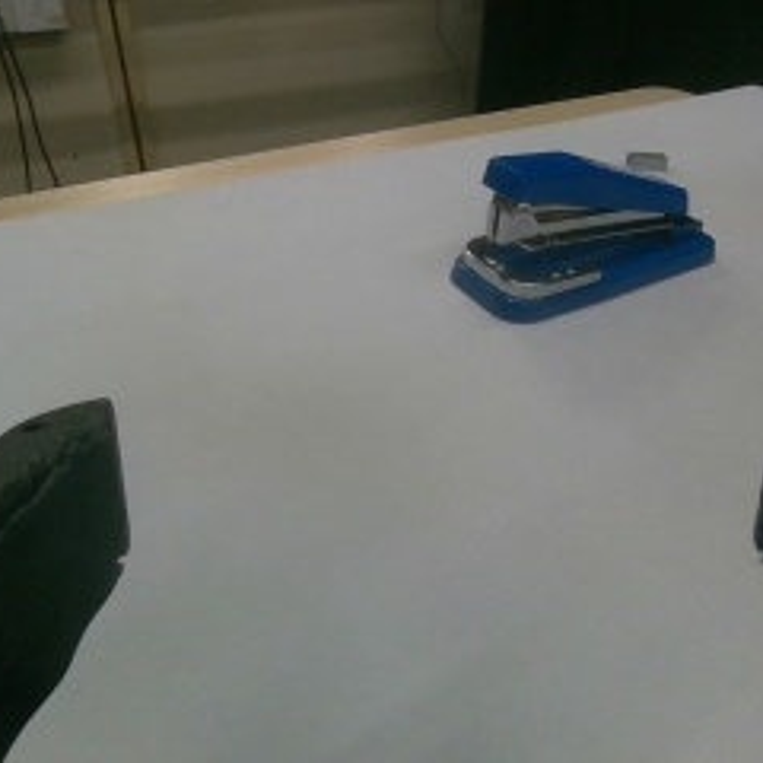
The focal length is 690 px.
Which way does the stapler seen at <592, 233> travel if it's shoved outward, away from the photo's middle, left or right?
Right.
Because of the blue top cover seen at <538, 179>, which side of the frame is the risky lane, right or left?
Right.
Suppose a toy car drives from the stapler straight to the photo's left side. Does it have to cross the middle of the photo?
Yes.
